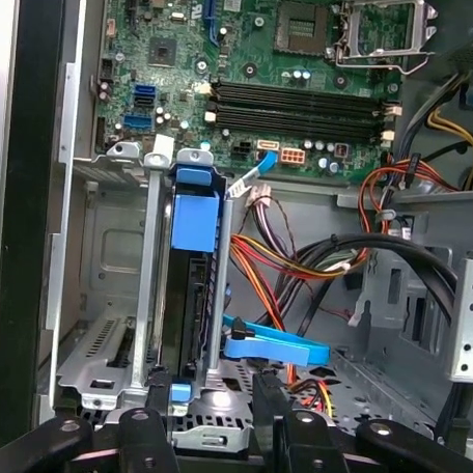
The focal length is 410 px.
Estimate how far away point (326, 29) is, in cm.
33.0
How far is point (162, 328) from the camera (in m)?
0.205
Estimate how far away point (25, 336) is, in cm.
18.3
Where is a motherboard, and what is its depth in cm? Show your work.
Pixel: (228, 70)
Opposite edges: (100, 72), (400, 84)
Size in the image = sqrt((400 - 100)**2 + (84 - 72)**2) = 300 px
Real size ~ 24.5 cm
Depth = focal length * real size / size in the image = 410 * 24.5 / 300 = 33.5 cm
